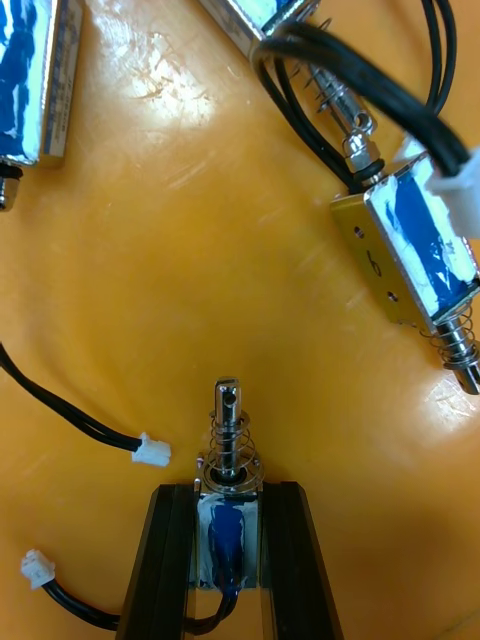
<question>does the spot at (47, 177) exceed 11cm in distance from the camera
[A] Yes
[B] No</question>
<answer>B</answer>
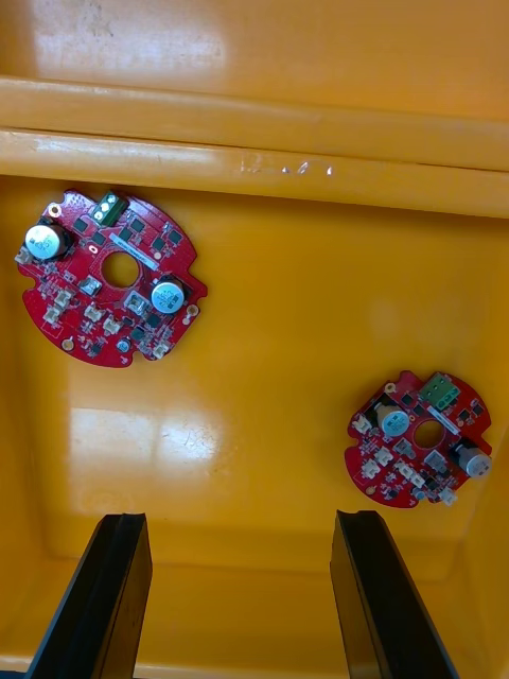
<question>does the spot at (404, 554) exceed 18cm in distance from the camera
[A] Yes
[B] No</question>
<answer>A</answer>
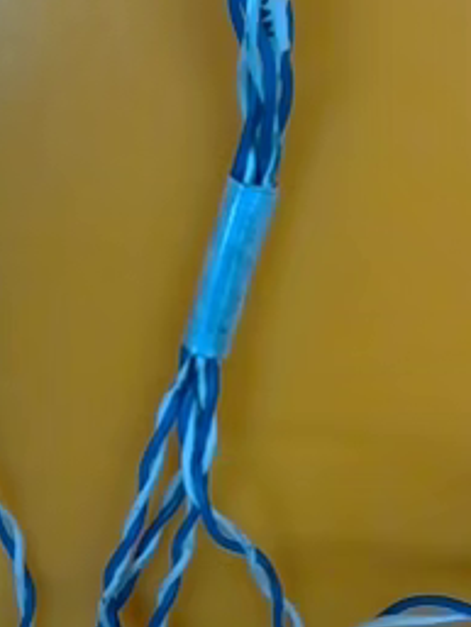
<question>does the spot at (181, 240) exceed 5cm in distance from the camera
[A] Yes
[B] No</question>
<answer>A</answer>
